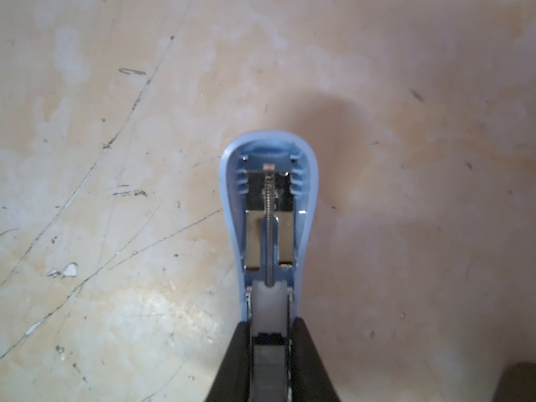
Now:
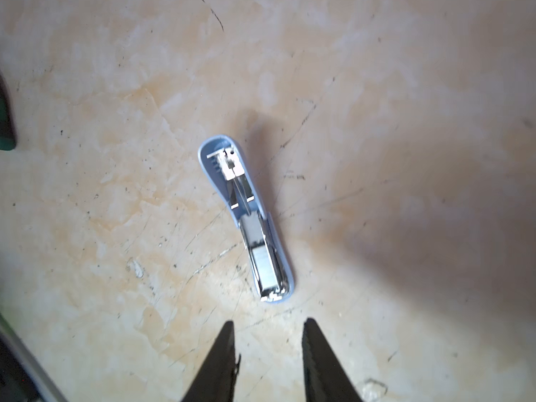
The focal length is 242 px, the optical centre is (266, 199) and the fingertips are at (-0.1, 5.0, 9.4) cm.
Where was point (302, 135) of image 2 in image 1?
[135, 128]
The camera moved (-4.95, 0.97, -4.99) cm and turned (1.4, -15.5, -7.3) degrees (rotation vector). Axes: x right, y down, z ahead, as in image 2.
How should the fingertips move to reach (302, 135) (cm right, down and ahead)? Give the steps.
Same point in image 1: (135, 128)
Lens distortion: small
With the camera's turn undone = (135, 128) rotated by (-1.4, 15.5, 7.3) degrees = (219, 130)
Shift in x = 219 − 302 = -83 px
Pixels from centre = 219 − 266 = -47 px
Depth = (focal length × move right − pixels from centre × move ahead) / shift = (242 × (-4.95) − (-47) × (-4.99)) / (-83) = (-1197.9 − 234.53) / (-83) = -1432.43 / (-83) = 17.3 cm
Right of the camera ≈ 2.6 cm
Down from the camera ≈ -4.3 cm
From the fingertips = (right, down, depth) − fingertips = (2.6, -4.3, 17.3) − (-0.1, 5.0, 9.4) = (2.7, -9.3, 7.9) cm
Would the fingertips close on that exact spot? no
